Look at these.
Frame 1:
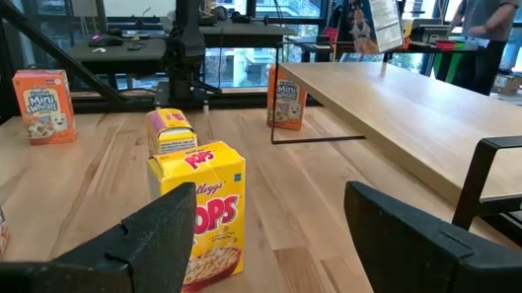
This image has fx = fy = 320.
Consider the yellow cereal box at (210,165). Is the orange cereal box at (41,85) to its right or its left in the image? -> Left
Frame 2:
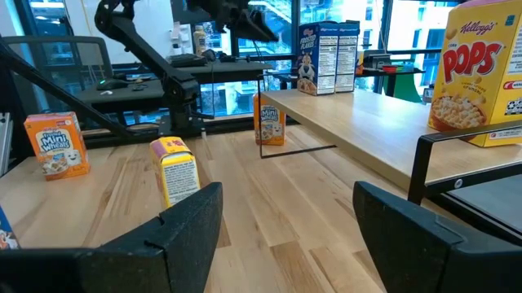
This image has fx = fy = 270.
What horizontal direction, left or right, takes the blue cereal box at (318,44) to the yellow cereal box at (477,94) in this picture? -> Right
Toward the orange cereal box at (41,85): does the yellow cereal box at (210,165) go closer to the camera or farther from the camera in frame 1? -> Farther
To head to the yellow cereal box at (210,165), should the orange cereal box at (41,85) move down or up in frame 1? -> Down
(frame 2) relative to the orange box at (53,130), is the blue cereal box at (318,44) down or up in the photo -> Up
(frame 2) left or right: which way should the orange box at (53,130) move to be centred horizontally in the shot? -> Right
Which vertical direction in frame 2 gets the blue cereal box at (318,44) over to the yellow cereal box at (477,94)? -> Down
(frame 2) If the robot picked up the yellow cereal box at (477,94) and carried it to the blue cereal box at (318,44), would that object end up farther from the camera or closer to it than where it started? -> Farther
